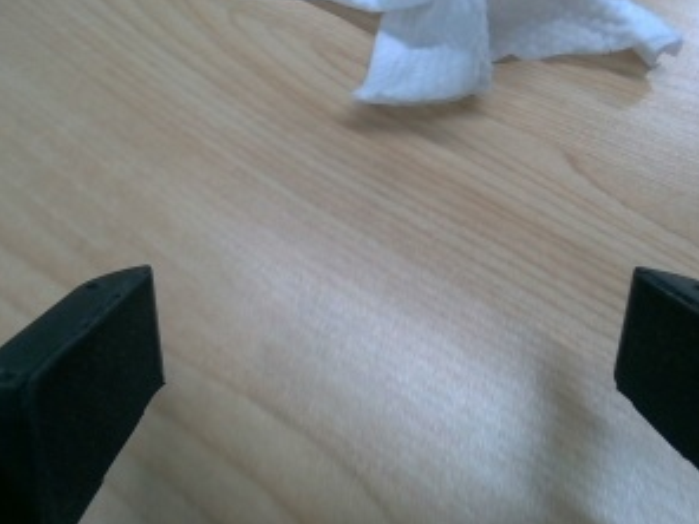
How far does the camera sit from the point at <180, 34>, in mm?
~170 mm
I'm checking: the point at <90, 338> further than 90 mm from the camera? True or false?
false
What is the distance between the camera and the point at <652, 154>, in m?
~0.141 m
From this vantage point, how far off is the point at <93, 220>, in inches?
~5.5 in
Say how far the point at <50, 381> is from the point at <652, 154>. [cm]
~15.0 cm
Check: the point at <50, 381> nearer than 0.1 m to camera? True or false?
true
